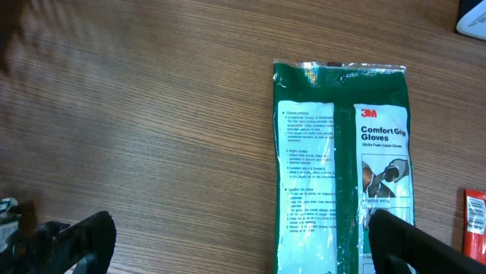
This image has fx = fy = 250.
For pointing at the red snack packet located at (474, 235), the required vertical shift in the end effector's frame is down.
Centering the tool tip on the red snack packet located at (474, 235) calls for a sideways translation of 21.8 cm right.
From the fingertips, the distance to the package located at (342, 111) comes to 17.5 cm.
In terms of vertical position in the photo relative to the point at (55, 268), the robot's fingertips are further up.
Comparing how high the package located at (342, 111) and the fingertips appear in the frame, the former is higher.
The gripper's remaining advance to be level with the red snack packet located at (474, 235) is 9.6 cm.
